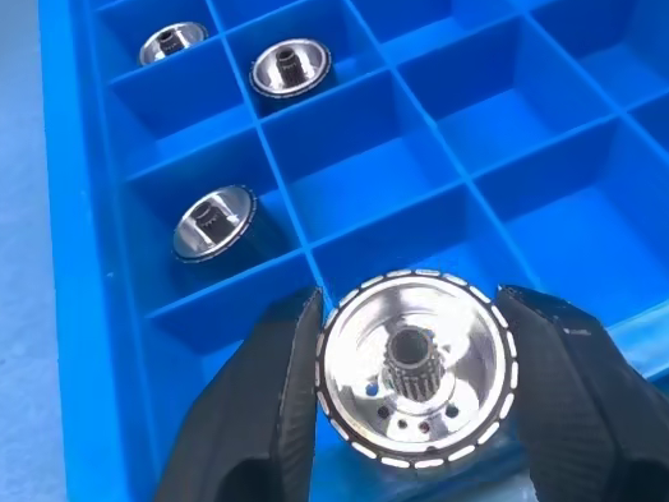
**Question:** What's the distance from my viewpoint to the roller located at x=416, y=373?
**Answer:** 9.2 centimetres

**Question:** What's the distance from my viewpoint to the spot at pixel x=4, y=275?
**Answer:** 22.9 centimetres

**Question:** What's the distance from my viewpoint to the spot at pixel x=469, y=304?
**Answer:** 9.7 centimetres

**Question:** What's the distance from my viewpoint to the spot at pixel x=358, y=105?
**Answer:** 18.7 centimetres

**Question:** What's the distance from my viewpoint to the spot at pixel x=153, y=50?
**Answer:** 23.2 centimetres

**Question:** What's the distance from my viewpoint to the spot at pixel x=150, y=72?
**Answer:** 21.1 centimetres

